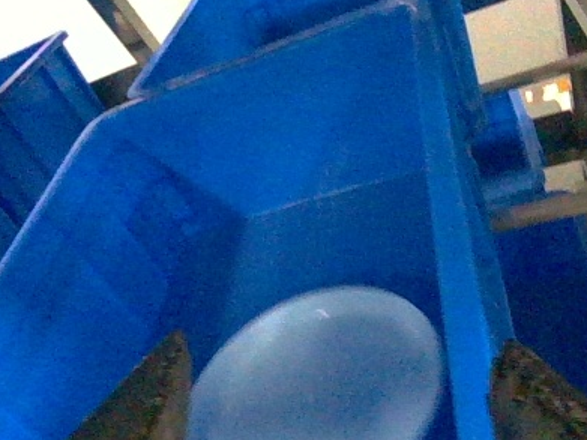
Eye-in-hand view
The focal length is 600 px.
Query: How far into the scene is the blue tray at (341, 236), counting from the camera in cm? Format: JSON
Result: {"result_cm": 55.5}
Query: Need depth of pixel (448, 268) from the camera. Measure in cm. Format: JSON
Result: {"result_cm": 25.4}
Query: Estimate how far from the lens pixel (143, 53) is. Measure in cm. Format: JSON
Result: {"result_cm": 101.8}
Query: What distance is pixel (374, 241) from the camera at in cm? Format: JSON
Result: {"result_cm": 53.5}
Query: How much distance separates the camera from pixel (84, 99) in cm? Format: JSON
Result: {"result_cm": 108.2}
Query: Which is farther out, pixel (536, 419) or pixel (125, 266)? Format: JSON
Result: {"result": "pixel (125, 266)"}
